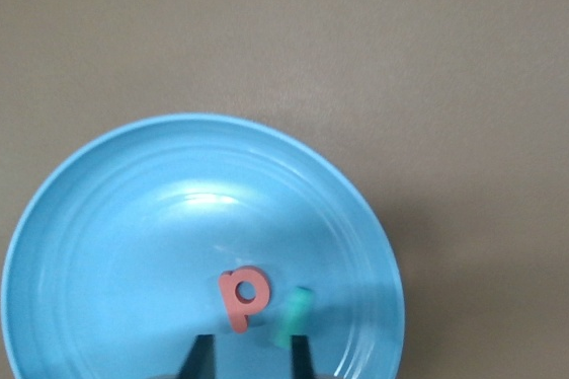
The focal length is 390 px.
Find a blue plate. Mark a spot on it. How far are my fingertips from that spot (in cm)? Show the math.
Where the fingertips would meet: pixel (250, 357), depth ≈ 16.4 cm
Blue plate: pixel (169, 202), depth ≈ 20.3 cm
Forward = object depth − fingertip depth = 20.3 − 16.4 = 3.9 cm
Right of the fingertips ≈ -4.4 cm
Down from the fingertips ≈ -6.6 cm
Distance = √(forward² + right² + down²) = √(3.9² + (-4.4)² + (-6.6)²) = 8.8 cm
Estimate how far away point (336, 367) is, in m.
0.207
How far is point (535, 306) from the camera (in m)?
0.207
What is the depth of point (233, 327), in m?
0.205
